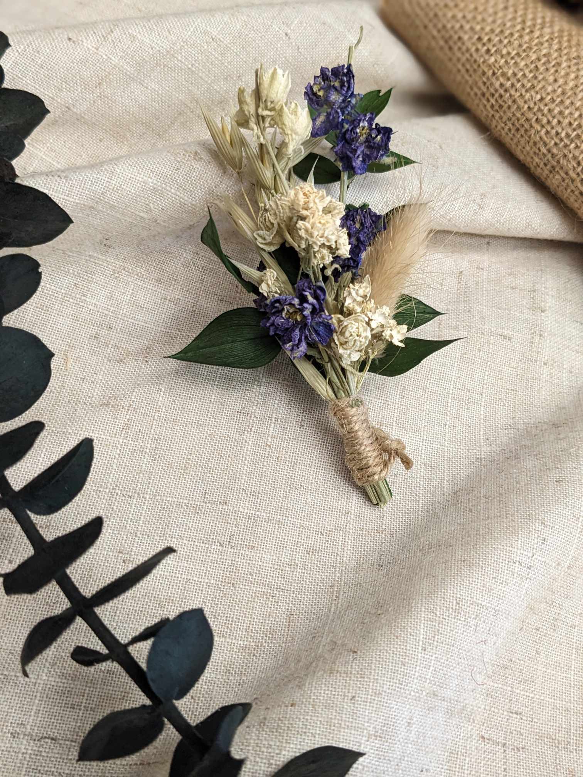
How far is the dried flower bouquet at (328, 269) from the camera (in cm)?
22.4
